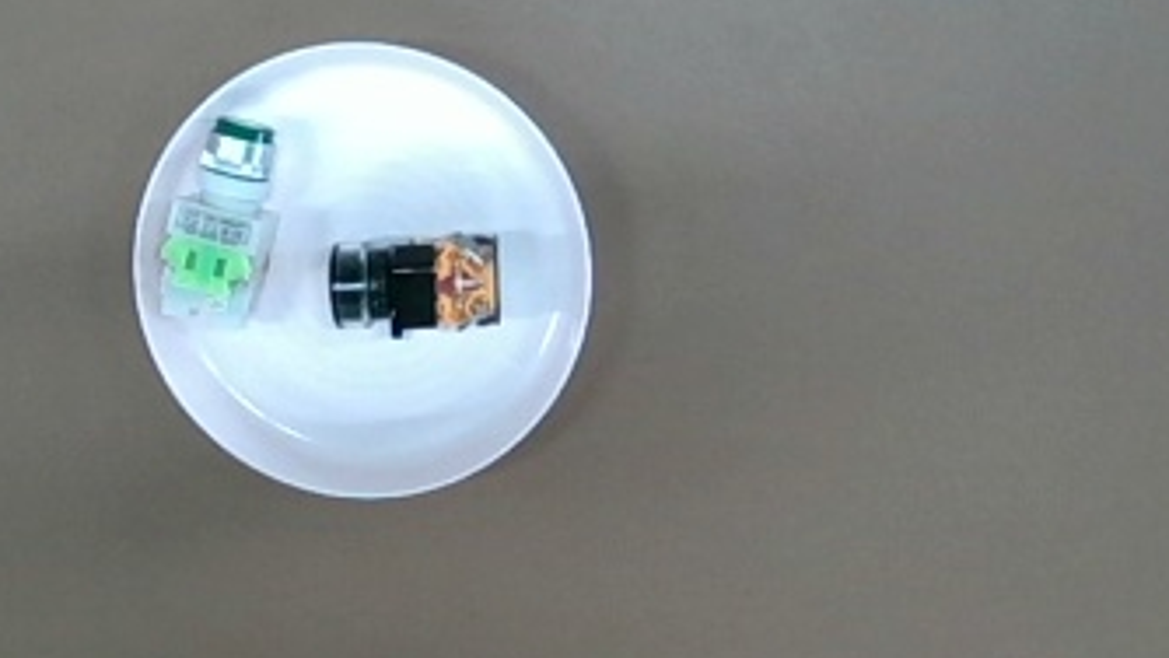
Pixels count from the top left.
[request] Ignore everything else; how wide is the plate seen at (397, 145)?
[reply] 18.4 cm, roughly.
[request] What's the camera's distance to the plate seen at (397, 145)?
[reply] The depth is 54.7 cm.
